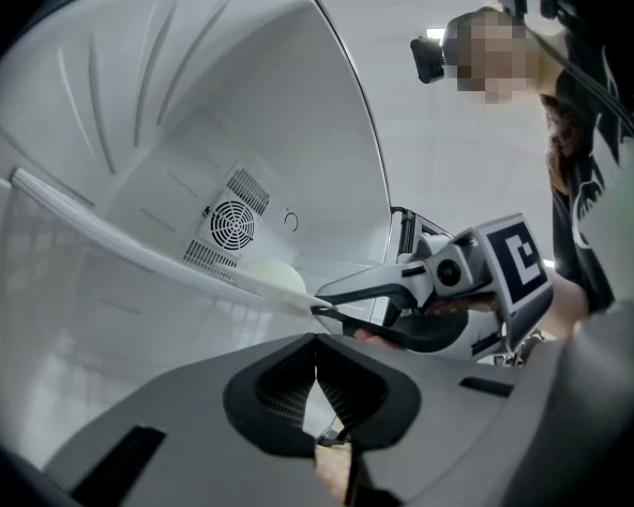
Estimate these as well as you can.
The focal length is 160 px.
[request] How much further away from here is point (x=263, y=135) than point (x=241, y=112)? Roughly is fine. Don't use digits.
[reply] Thirty-six millimetres
[request] Would point (x=224, y=256) be more than 110 millimetres from the camera in this shot? Return a boolean.
[reply] True
[request] Where along the depth axis is point (x=261, y=154), counting from the camera? Roughly is fine. Don't use digits.
[reply] Two hundred fifty millimetres
